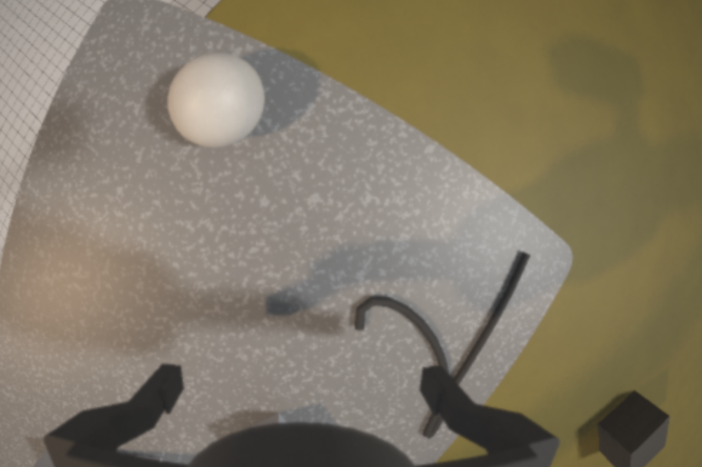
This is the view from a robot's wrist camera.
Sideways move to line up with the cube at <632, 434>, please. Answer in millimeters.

Best guess: 243 millimeters to the right.

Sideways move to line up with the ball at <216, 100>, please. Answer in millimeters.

Best guess: 29 millimeters to the left.

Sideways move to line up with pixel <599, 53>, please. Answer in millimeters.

Best guess: 179 millimeters to the right.

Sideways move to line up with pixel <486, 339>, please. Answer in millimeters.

Best guess: 97 millimeters to the right.

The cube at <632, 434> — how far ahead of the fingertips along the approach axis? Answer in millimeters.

21 millimeters or so.

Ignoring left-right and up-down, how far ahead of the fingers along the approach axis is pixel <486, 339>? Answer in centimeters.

4.3 centimeters in the pointing direction.

